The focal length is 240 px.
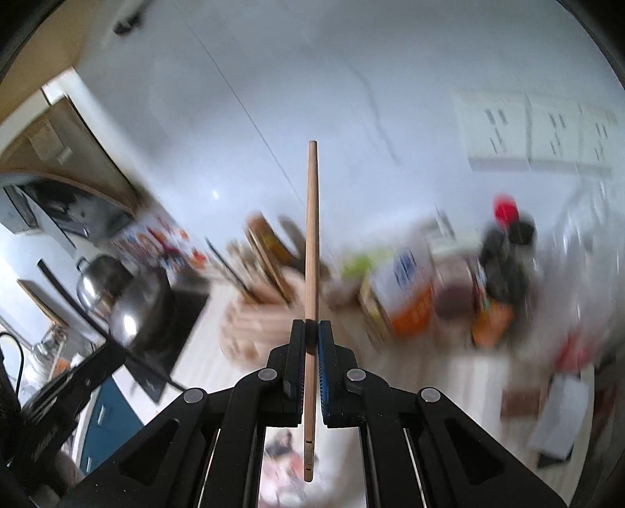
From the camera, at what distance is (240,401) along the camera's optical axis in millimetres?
63

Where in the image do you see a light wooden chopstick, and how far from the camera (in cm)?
(311, 242), 12.2 cm

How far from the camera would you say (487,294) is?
240 millimetres

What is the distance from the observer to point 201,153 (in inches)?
12.97

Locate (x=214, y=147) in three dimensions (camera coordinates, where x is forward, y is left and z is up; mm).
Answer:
(312, 147, 177)

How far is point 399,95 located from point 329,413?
257mm

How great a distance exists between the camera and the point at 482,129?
6.67 inches

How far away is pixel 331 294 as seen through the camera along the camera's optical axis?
493 millimetres

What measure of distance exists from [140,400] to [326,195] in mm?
812

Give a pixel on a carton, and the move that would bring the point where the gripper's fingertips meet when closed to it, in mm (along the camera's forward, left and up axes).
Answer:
[406,289], offset (189, -133, 1)

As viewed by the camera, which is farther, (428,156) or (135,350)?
(135,350)

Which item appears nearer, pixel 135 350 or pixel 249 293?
pixel 249 293

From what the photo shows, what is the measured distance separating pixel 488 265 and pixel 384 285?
14.5 cm

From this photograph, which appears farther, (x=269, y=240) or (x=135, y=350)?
(x=135, y=350)

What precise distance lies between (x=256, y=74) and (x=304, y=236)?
0.277 meters

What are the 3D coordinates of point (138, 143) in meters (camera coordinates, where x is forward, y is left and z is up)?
(0.340, 0.342, 0.239)

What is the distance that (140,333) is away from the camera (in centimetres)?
49.9

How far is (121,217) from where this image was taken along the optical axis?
1.475 ft

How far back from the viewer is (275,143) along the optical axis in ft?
0.918
